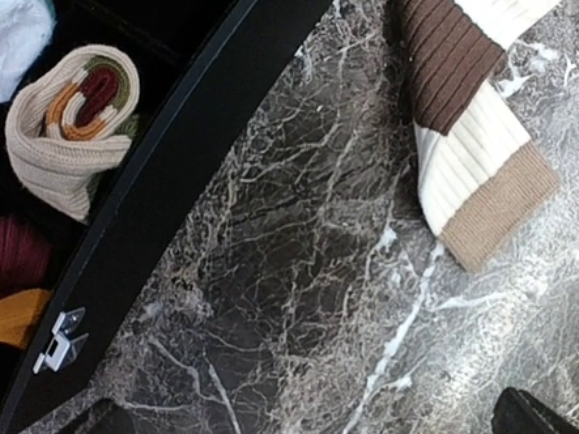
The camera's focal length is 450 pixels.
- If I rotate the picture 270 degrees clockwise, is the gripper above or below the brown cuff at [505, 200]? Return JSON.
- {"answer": "below"}
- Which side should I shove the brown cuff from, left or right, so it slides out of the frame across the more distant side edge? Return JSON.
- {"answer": "right"}
